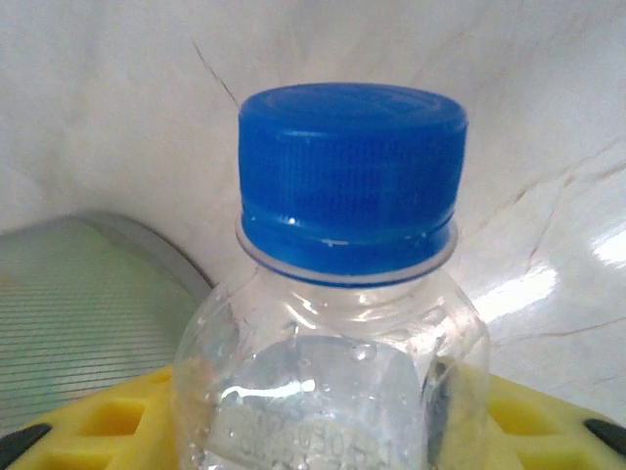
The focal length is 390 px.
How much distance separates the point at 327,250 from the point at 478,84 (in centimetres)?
12.0

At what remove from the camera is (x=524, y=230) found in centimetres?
16.3

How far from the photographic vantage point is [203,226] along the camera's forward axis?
231mm

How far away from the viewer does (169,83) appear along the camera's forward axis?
0.675 ft

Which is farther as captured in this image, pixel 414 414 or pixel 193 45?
pixel 193 45

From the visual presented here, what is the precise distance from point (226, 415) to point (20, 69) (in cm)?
28.5

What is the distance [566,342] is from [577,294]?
0.080 feet

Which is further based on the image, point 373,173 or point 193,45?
point 193,45

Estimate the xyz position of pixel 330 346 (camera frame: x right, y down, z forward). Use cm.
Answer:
(0.4, 2.2, 7.8)

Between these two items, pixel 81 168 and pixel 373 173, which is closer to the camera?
pixel 373 173

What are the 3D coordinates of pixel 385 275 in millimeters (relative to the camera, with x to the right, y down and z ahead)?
(15, 8, 75)

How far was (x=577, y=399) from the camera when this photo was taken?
179 mm

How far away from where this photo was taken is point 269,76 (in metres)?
0.183

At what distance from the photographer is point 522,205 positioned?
0.524ft

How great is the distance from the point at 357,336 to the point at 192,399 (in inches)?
1.35

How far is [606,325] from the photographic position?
0.163m

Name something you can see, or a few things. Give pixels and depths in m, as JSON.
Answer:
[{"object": "blue-capped bottle", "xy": [348, 176], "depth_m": 0.065}]

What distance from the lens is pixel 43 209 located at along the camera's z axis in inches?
11.28
